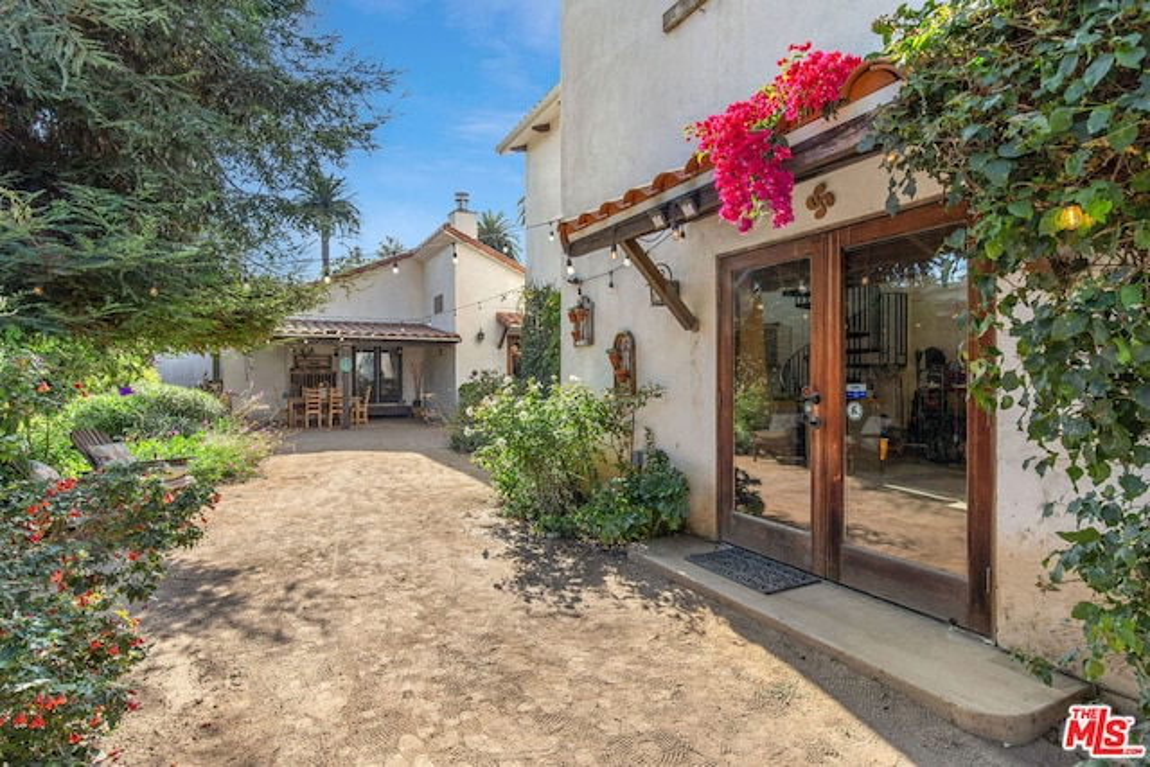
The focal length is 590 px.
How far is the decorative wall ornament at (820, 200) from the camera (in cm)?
373.6
